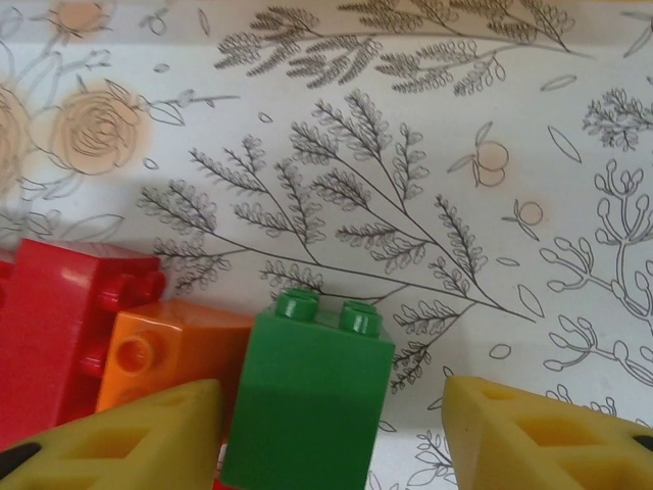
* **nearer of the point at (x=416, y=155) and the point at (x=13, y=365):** the point at (x=13, y=365)
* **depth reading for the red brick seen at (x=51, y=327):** 9 cm
